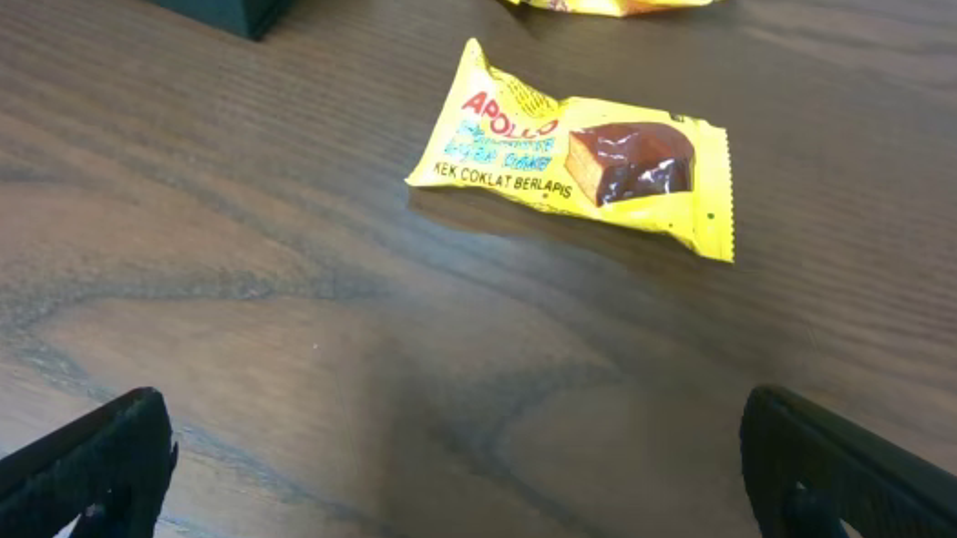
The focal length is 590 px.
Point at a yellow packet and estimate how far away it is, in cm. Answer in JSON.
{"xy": [611, 163], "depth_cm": 19.5}
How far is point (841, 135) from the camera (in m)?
0.250
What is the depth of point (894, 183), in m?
0.241
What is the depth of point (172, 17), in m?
0.228
